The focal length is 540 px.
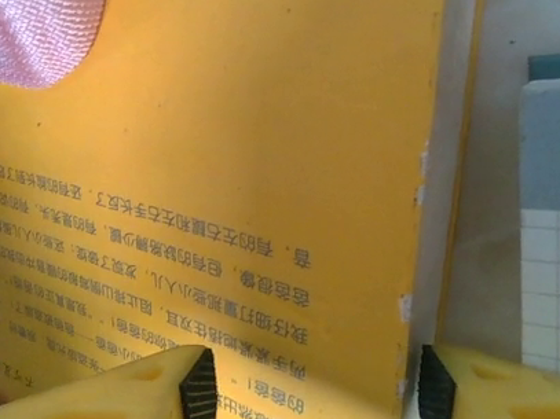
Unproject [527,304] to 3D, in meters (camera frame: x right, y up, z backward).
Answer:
(0.038, -0.015, -0.082)

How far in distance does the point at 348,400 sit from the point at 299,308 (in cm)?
1.9

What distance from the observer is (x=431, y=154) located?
0.08 metres

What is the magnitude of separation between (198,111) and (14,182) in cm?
6.5

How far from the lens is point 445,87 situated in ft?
0.26

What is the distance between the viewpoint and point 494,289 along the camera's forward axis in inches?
3.58

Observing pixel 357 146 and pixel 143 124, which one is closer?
pixel 357 146

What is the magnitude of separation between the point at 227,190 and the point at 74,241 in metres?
0.05

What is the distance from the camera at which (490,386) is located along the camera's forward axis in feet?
0.24

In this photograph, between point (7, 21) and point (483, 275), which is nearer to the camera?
point (483, 275)

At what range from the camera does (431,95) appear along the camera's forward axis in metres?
0.08

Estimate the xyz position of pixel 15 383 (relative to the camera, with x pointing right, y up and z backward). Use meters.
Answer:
(-0.076, -0.050, -0.164)

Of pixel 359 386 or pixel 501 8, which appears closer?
pixel 501 8

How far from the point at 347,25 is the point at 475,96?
0.077ft

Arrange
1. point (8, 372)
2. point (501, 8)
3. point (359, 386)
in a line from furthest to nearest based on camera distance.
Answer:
point (8, 372), point (359, 386), point (501, 8)

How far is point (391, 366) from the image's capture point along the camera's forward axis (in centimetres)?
9.3

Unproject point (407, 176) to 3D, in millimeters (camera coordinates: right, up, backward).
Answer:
(20, 5, -82)

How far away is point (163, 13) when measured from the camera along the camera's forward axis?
10.2 cm

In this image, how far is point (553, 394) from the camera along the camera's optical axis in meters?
0.07

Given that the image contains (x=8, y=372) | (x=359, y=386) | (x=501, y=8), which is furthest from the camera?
(x=8, y=372)

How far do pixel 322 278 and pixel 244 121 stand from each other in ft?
0.10

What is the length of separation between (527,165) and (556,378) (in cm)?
3.1

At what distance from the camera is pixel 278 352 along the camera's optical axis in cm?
10.6
